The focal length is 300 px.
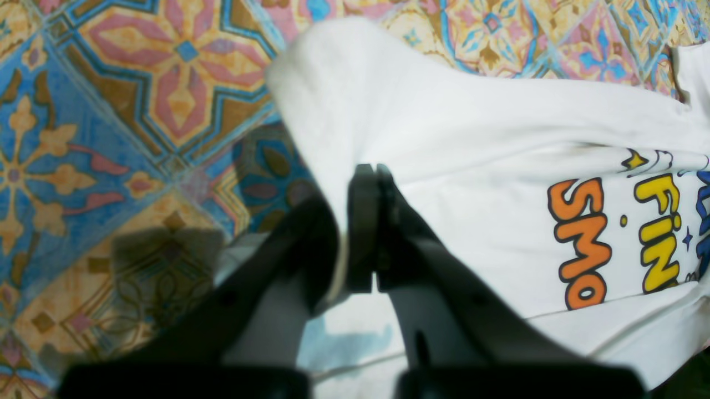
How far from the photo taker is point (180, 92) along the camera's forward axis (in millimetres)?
144

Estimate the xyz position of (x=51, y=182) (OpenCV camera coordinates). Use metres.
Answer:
(-0.135, -0.009, 0.129)

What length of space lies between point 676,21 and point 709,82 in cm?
7.8

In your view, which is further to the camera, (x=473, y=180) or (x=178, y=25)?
(x=473, y=180)

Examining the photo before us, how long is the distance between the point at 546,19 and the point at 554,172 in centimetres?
12.7

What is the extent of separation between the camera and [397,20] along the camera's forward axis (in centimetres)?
18.6

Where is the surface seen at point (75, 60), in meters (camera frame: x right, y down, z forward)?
(-0.127, -0.063, 0.131)

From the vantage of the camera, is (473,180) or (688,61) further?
(688,61)

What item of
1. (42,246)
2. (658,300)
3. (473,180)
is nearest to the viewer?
(42,246)

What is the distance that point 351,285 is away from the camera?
0.335 ft

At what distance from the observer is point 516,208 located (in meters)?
0.204

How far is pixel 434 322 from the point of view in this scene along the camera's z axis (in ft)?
0.234

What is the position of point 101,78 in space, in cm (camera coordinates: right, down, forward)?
(-11.7, -5.6, 13.4)

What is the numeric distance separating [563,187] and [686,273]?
0.705 ft

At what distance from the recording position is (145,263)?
140mm

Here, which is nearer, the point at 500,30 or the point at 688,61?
the point at 500,30

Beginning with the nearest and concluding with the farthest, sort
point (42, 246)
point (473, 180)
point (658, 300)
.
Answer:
point (42, 246) < point (473, 180) < point (658, 300)

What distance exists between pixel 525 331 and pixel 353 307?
123 mm

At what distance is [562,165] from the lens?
8.33 inches

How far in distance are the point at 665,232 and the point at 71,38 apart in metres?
0.447

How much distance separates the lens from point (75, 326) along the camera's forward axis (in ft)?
0.434

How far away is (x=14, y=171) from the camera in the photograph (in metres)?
0.125

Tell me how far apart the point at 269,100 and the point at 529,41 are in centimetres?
20.1
